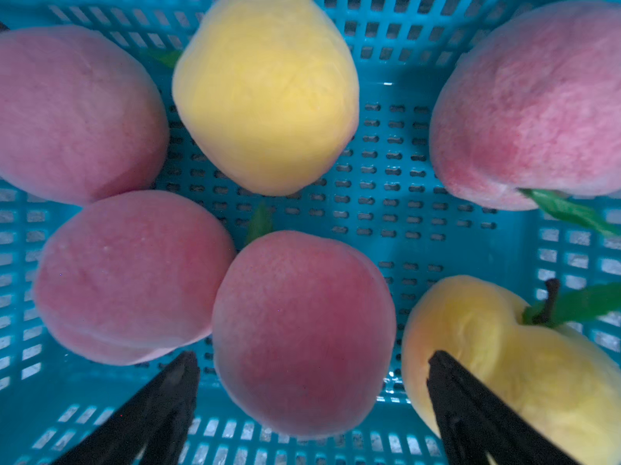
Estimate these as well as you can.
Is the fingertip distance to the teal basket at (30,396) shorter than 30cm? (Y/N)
Y.
